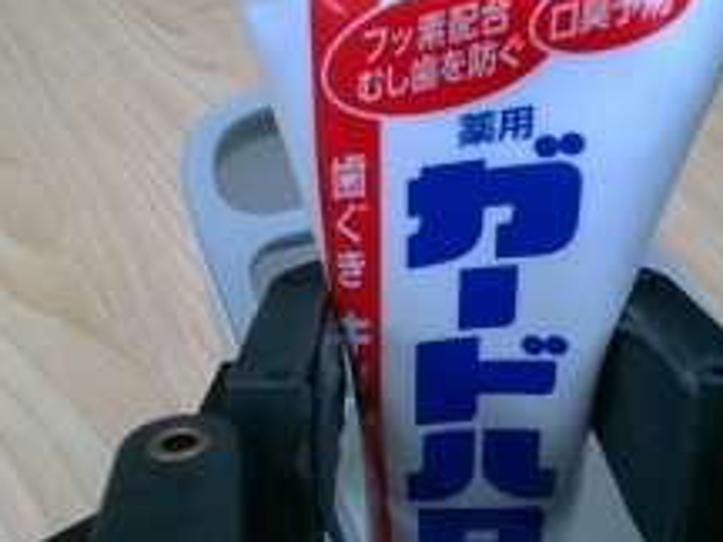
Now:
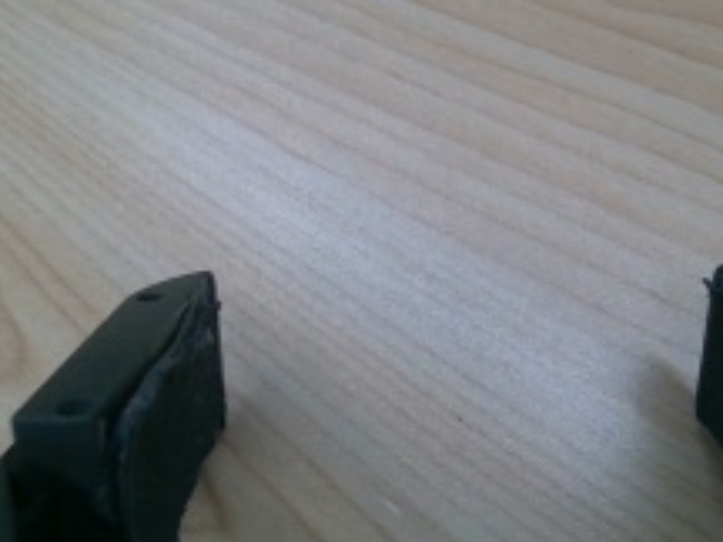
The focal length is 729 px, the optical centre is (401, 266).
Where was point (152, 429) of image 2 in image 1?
on the gripper
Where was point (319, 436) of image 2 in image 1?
out of view
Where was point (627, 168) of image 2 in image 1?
out of view
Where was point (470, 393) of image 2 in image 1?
out of view
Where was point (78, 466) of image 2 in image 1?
on the gripper
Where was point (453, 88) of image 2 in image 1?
out of view
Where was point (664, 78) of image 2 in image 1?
out of view
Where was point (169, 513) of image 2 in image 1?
on the gripper
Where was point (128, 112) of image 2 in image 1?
out of view
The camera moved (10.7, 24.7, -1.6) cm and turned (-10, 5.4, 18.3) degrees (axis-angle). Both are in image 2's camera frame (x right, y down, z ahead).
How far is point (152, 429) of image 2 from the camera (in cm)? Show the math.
Same point in image 1: it moves with the camera, so can't triangulate
Depth by eye ≈ 6.9 cm
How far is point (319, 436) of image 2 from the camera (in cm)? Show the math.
Same point in image 1: out of view, so can't triangulate
Depth by eye ≈ 10.7 cm
